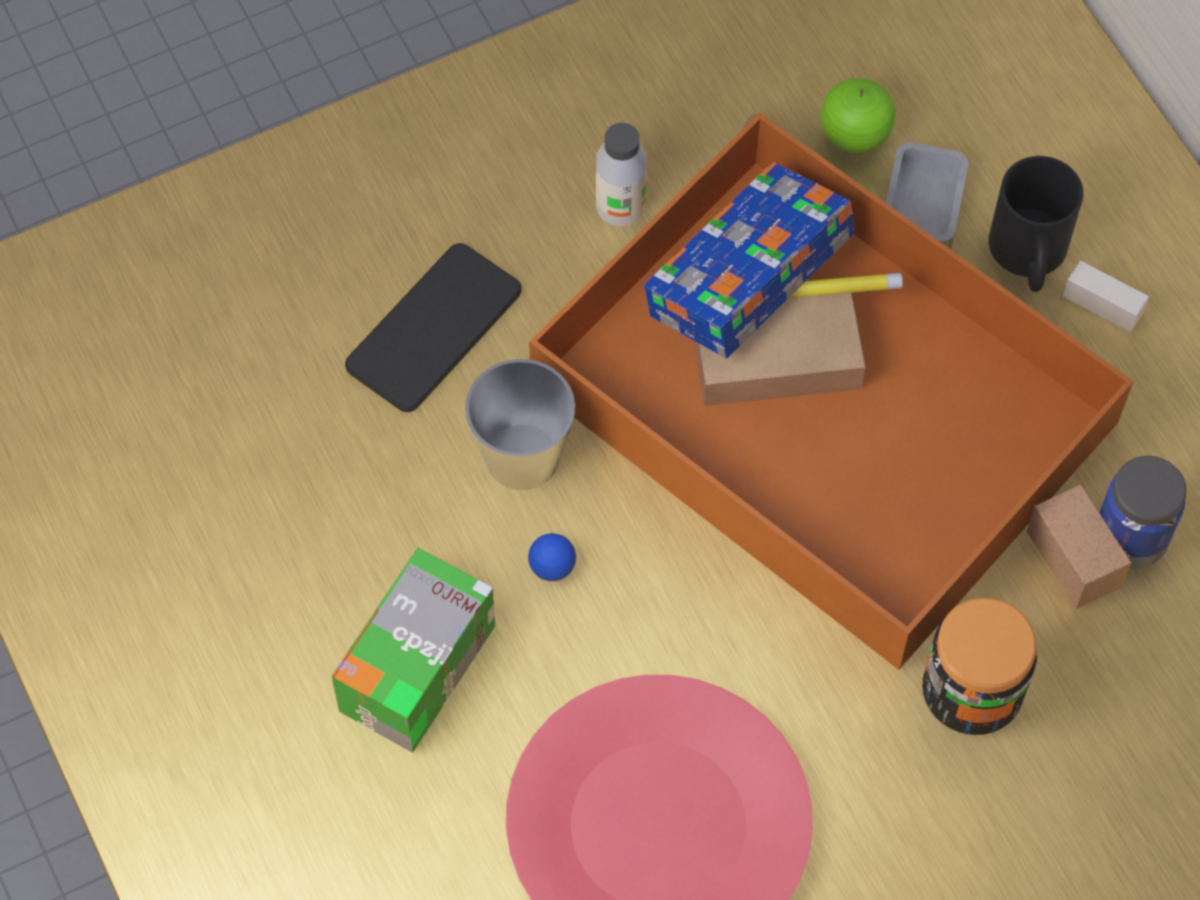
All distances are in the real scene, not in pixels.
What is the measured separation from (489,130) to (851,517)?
49.1 centimetres

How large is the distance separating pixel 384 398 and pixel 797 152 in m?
0.414

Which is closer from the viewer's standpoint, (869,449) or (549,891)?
(549,891)

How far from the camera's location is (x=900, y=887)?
2239mm

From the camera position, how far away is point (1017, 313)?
94.47 inches

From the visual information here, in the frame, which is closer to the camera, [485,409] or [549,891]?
[549,891]

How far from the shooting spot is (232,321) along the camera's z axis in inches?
96.96

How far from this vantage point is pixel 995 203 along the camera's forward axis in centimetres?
251.9

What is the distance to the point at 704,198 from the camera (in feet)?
8.145

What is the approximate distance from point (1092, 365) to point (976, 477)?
13.4 centimetres

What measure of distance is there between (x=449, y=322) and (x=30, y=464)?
0.374 meters

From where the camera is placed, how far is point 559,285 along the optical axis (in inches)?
97.64

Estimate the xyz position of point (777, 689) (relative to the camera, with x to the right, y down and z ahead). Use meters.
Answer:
(0.144, 0.194, 2.313)

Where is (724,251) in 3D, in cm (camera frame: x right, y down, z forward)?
(10.4, -16.6, 239.4)

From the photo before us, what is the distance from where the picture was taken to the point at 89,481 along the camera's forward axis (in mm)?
2394

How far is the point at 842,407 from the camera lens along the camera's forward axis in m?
2.424
